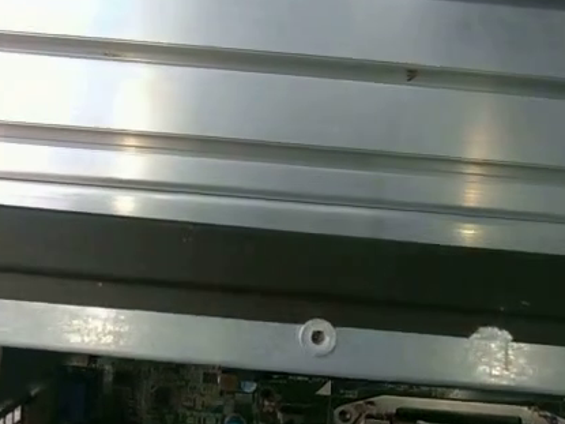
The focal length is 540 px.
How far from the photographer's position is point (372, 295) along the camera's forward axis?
7.1 cm

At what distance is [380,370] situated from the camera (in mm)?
71

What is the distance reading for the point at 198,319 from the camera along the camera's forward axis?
71 mm

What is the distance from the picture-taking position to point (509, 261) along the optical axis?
7.2 centimetres

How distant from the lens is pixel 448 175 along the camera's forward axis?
9.96 inches

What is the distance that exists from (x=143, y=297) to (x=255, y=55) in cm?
19.7

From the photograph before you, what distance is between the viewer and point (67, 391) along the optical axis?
0.208 meters

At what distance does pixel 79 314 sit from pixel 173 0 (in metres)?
0.205

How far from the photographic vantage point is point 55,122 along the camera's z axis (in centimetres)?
23.5

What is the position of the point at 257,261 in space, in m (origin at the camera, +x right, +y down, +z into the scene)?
(-0.003, 0.006, 0.070)

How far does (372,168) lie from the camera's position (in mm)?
251

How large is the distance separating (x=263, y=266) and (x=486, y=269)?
0.029 metres

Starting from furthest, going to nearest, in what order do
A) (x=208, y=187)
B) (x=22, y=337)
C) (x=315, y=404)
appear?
(x=208, y=187) > (x=315, y=404) > (x=22, y=337)

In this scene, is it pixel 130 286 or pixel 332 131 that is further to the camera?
pixel 332 131

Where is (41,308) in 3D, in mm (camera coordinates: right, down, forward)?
(-32, 13, 70)

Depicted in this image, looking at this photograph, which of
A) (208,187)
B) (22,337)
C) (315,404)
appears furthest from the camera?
(208,187)

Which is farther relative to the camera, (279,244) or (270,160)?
(270,160)

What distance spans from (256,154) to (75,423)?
138 millimetres

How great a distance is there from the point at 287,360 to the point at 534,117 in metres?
0.226

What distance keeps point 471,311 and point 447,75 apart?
20.7 centimetres

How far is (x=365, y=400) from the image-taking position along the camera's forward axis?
221mm

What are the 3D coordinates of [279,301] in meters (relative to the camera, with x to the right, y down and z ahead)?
(0.000, 0.012, 0.071)
